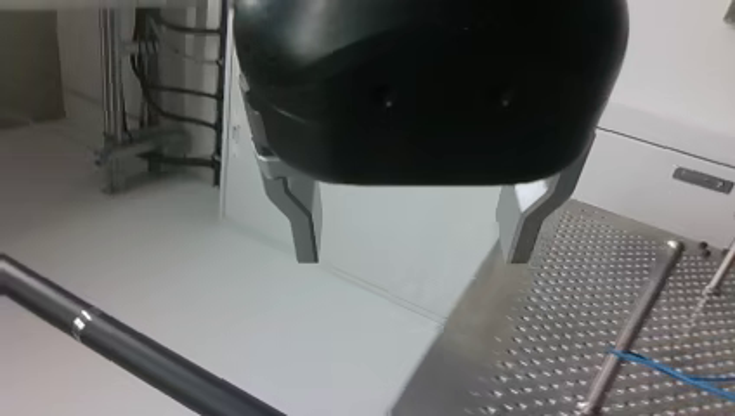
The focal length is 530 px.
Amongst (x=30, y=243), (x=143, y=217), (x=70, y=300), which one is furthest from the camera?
(x=143, y=217)

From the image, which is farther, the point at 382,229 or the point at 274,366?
the point at 382,229

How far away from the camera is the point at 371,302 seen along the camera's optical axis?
5.337 ft

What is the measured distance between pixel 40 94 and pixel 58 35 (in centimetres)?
26.5

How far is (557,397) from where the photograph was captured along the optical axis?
16.75 inches

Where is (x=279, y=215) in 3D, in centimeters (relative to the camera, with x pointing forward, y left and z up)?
(173.1, 30.8, 2.9)

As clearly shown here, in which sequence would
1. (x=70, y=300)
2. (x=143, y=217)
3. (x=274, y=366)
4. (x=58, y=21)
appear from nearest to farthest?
1. (x=70, y=300)
2. (x=274, y=366)
3. (x=143, y=217)
4. (x=58, y=21)

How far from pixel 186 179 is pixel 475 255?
1236 mm

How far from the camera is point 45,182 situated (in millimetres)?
1897

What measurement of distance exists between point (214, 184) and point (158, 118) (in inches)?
12.41

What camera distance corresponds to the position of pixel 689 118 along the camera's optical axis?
4.403ft

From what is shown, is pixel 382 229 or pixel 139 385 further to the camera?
pixel 382 229

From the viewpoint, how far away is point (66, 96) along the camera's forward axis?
233.3 cm

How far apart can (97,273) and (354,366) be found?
78.9 cm

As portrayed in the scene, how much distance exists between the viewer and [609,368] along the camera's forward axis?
1.293ft

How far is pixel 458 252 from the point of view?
1.502m

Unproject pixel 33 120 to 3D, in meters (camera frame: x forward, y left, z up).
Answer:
(2.301, 1.481, 0.454)

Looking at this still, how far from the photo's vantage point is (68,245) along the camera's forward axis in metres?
1.601

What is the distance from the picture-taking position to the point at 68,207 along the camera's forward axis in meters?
1.778

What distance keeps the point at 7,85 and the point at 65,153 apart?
38.0cm

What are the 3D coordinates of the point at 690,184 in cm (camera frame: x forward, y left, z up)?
(116.1, -69.7, 8.8)

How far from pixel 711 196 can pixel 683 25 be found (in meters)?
0.433

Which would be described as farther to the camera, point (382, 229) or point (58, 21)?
point (58, 21)
